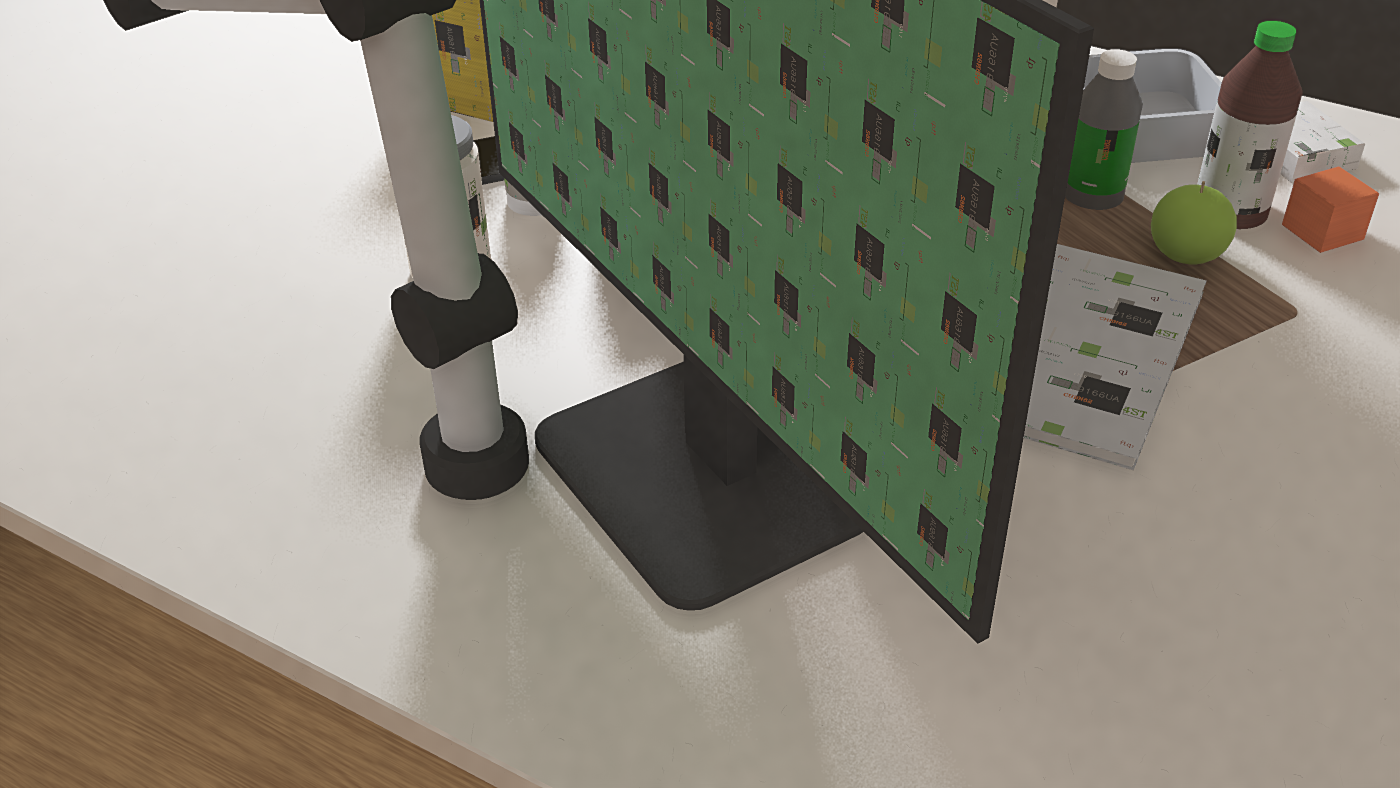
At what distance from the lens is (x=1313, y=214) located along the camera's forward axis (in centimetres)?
125.9

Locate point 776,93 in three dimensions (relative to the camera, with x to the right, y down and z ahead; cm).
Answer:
(4.0, -15.7, 77.6)

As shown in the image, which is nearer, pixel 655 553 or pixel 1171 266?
pixel 655 553

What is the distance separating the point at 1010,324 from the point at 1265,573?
415 mm

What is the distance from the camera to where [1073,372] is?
112.4 centimetres

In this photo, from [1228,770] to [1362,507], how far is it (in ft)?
0.87

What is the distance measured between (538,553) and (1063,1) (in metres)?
1.07

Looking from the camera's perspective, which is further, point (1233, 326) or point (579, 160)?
point (1233, 326)

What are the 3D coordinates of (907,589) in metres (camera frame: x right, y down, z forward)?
(0.137, 0.129, 0.974)

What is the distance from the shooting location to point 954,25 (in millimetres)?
632

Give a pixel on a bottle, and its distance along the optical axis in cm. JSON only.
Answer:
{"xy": [1105, 134], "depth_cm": 127.1}

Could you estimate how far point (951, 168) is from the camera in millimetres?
670

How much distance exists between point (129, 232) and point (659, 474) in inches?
22.82

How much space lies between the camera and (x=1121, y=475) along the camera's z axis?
105.5 centimetres

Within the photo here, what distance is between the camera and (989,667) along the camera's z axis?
0.92m

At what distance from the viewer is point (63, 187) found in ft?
4.49

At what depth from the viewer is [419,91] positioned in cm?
86.9

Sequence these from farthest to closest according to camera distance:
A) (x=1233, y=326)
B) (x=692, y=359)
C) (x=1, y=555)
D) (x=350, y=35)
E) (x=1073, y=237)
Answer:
(x=1, y=555), (x=1073, y=237), (x=1233, y=326), (x=692, y=359), (x=350, y=35)
